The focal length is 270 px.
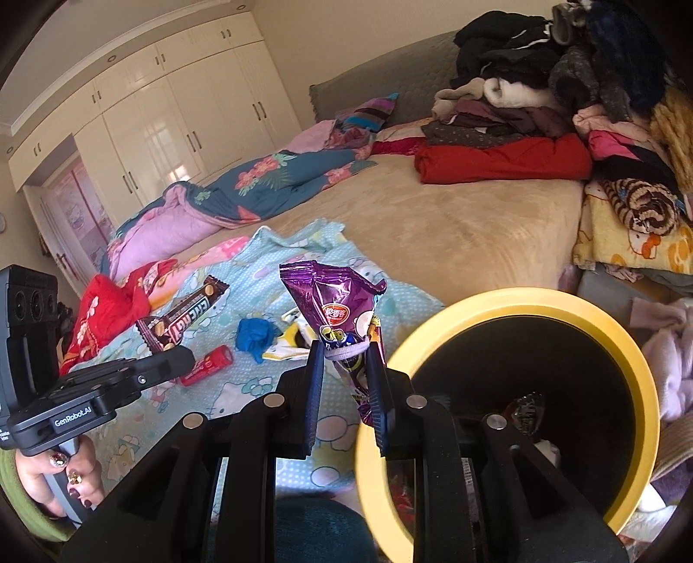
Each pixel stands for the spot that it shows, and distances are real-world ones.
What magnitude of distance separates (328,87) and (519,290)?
2.23m

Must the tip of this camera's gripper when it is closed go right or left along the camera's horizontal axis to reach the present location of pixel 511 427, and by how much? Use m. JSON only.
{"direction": "right", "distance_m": 0.050}

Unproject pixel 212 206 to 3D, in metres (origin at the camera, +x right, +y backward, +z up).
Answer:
(-0.585, -1.041, 0.344)

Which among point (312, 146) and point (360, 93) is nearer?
point (312, 146)

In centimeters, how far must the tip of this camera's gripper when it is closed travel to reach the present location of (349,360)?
1.4

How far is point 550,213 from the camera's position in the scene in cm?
40.6

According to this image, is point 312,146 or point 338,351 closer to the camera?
point 338,351

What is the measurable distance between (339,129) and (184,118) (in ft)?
6.14

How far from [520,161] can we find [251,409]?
2.347 feet

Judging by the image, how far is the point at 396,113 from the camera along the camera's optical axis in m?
1.36

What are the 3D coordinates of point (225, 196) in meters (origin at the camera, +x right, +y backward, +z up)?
(-0.516, -1.024, 0.379)

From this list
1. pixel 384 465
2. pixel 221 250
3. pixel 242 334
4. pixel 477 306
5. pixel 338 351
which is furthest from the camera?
pixel 221 250

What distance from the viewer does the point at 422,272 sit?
37.8cm

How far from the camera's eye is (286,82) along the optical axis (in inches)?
91.54

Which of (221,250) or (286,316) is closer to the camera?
(286,316)

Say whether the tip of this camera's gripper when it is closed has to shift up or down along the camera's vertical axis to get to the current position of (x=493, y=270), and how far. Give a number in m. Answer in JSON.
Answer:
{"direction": "up", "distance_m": 0.057}

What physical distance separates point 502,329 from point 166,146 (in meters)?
3.03

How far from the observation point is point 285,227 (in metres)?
0.78

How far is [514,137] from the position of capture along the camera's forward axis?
1.793 feet

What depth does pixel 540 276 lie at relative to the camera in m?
0.39

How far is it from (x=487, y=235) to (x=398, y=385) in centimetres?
38.9

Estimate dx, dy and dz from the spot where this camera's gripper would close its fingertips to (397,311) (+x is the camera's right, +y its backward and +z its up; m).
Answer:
(0.061, -0.179, 0.005)

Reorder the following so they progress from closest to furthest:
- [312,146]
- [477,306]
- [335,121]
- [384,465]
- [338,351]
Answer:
[338,351]
[384,465]
[477,306]
[312,146]
[335,121]

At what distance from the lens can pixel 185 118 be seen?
1990 mm

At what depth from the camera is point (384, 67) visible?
1.24 m

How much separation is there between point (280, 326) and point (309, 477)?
20.7 centimetres

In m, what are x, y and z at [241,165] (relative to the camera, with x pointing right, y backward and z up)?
(-0.474, -1.069, 0.545)
